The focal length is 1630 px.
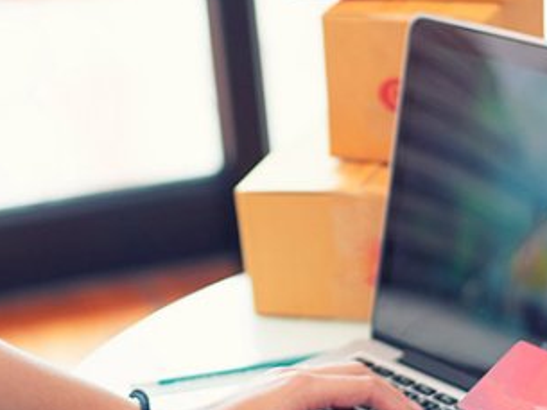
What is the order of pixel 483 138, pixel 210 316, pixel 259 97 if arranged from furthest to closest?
pixel 259 97 → pixel 210 316 → pixel 483 138

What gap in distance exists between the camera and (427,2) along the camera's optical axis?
147cm

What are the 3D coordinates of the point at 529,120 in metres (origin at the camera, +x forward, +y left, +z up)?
(1.18, -0.18, 0.06)

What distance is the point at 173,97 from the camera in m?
2.99

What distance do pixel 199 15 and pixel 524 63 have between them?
1547 mm

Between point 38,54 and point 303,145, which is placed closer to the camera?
point 303,145

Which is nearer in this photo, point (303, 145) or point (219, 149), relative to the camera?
point (303, 145)

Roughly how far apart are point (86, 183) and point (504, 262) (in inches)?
64.6

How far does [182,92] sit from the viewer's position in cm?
299

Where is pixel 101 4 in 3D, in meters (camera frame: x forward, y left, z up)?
(3.03, 0.32, 0.37)

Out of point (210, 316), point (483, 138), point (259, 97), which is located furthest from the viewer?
point (259, 97)

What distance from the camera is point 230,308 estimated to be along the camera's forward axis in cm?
145

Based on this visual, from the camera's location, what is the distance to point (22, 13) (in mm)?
3020

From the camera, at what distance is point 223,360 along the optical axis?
4.42 ft

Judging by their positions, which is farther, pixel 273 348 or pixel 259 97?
pixel 259 97

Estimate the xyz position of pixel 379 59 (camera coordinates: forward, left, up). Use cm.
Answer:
(145, -9, 13)

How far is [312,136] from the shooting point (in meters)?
1.56

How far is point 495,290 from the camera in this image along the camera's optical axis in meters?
1.22

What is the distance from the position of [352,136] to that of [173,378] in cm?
32

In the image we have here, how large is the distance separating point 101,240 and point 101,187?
0.30 ft

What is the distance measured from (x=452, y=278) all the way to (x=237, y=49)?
1428mm

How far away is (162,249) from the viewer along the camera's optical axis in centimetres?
276

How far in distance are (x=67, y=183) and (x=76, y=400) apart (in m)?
1.69
